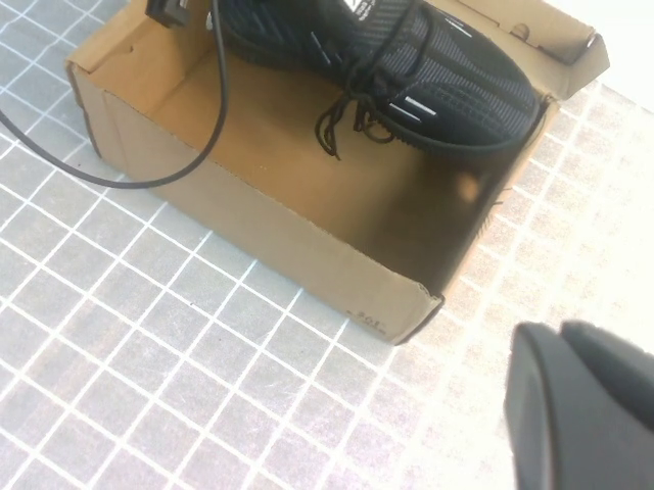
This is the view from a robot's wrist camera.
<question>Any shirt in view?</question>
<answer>no</answer>
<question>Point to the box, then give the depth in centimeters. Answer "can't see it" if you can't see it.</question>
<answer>(x=275, y=218), 45.1cm</answer>
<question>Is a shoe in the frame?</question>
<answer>yes</answer>
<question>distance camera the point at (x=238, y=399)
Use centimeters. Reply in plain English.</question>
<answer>The depth is 49.5cm.</answer>
